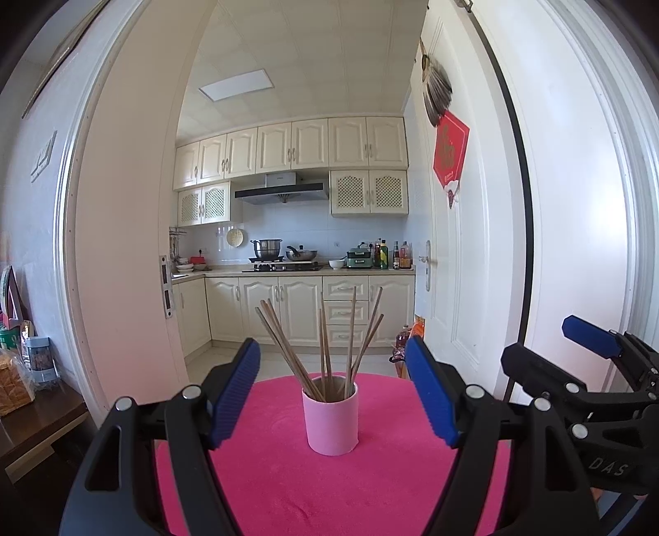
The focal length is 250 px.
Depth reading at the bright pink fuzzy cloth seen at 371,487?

0.24m

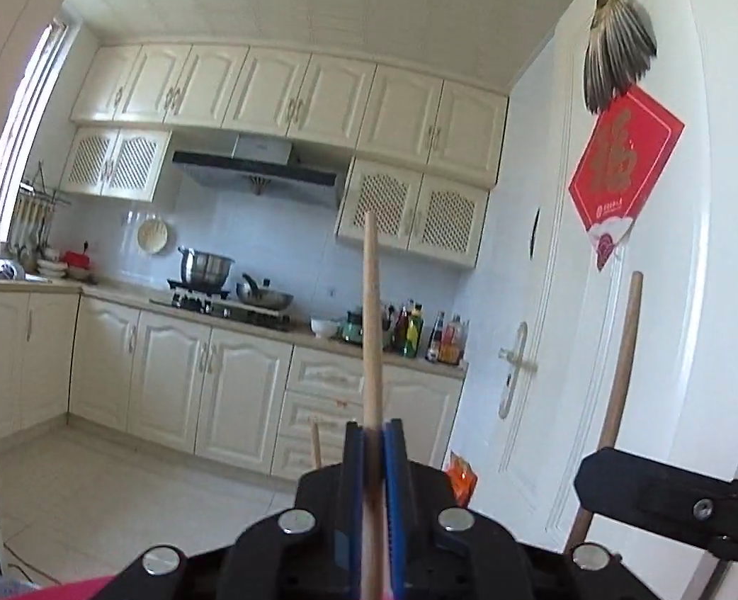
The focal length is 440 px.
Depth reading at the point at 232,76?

2.11m

